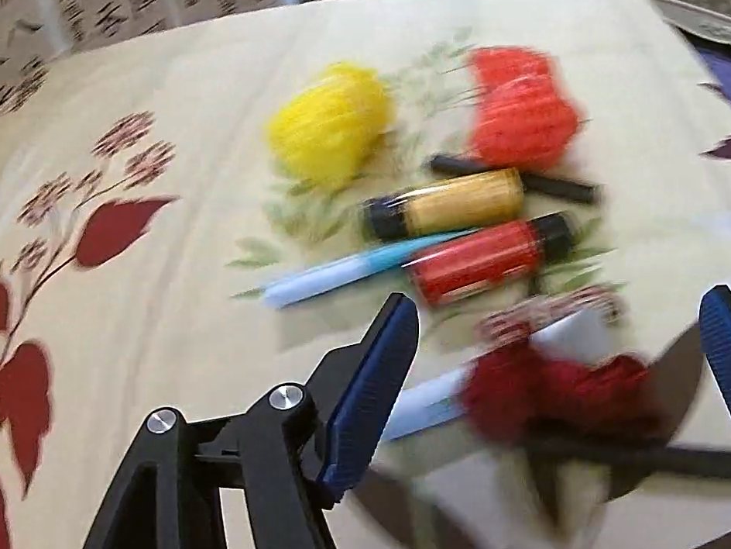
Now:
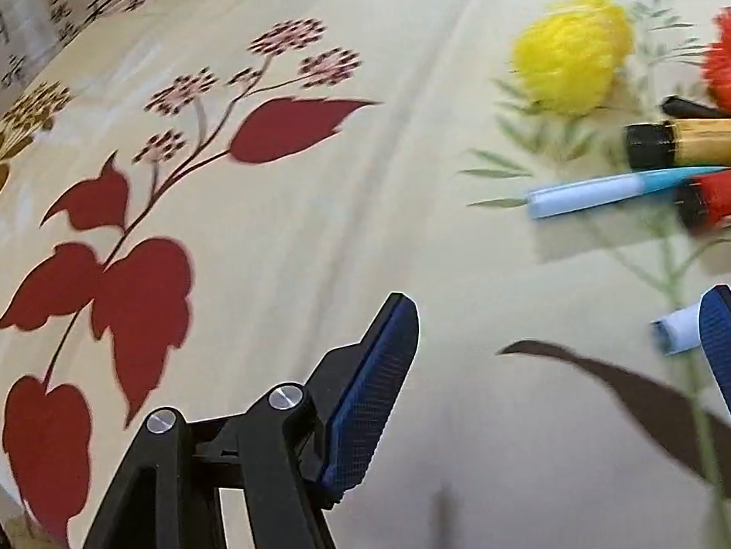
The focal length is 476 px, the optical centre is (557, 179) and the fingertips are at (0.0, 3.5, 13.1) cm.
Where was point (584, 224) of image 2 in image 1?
[321, 309]
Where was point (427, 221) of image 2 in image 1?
[199, 315]
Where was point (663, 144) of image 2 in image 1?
[395, 216]
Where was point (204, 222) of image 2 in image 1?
[57, 325]
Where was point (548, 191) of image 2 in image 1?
[282, 281]
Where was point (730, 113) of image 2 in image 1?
[489, 164]
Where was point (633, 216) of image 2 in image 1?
[374, 294]
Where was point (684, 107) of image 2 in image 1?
[445, 163]
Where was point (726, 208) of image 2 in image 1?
[446, 284]
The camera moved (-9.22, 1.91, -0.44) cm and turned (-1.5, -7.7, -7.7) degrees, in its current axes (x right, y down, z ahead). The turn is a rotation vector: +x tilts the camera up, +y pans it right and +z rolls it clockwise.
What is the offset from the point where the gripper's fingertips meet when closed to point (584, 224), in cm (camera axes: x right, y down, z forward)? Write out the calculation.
Match in image 1: (321, 309)
Lens distortion: too large to triangulate
Estimated depth ≈ 19.8 cm
Right of the camera = (x - centre x) · depth / focal length = (584 - 557) · 19.8 / 476 = 1.1 cm
Down from the camera = (y - centre y) · depth / focal length = (224 - 179) · 19.8 / 476 = 1.9 cm
From the fingertips = (right, down, depth) - fingertips = (1.1, 1.9, 19.8) - (0.0, 3.5, 13.1) = (1.1, -1.6, 6.7) cm
Would closing now pinch that exact spot? no
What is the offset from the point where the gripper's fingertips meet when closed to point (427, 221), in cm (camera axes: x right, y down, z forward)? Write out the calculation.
Match in image 1: (199, 315)
Lens distortion: too large to triangulate
Estimated depth ≈ 19.1 cm
Right of the camera ≈ -5.4 cm
Down from the camera ≈ 1.7 cm
From the fingertips = (right, down, depth) - fingertips = (-5.4, 1.7, 19.1) - (0.0, 3.5, 13.1) = (-5.4, -1.8, 6.0) cm
Would closing now pinch that exact spot? no
